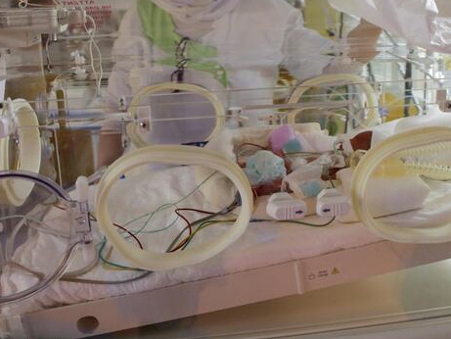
**Question:** From where the camera is, is the spot at (124, 121) the more distant one compared to the spot at (272, 146)? Return a boolean.
**Answer:** False

**Question:** how far is it the white blanket seen at (228, 261) to the green wire seen at (253, 220)
**Answer:** 78 mm.

**Question:** How far is it from the spot at (12, 231) over to the spot at (124, 121)?
**Answer:** 218 mm.

**Question:** Taking depth into account, what's the distance between the spot at (272, 146) and the spot at (197, 106)?
**Answer:** 164 mm.

